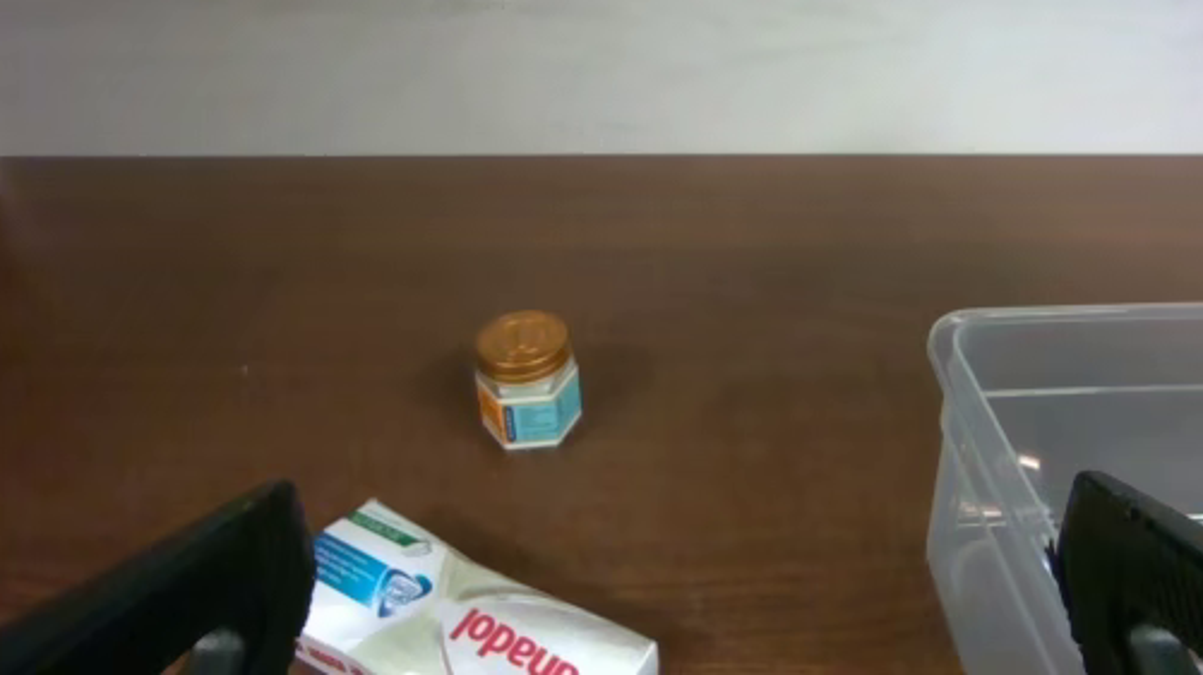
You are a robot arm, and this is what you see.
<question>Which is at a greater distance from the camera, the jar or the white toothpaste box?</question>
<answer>the jar</answer>
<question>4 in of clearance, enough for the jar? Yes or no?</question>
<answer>yes</answer>
